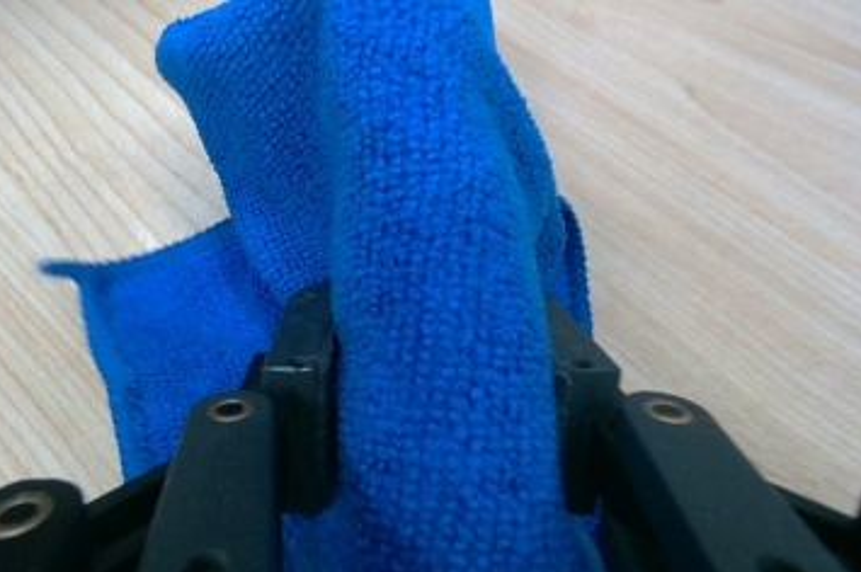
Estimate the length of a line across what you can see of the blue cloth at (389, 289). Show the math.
Actual span ≈ 13.1 cm
Edge pixels: (81, 289), (585, 289)
Span in the image = 585 − 81 = 504 px
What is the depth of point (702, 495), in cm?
5.3
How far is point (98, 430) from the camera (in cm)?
12.2
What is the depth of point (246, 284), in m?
0.127
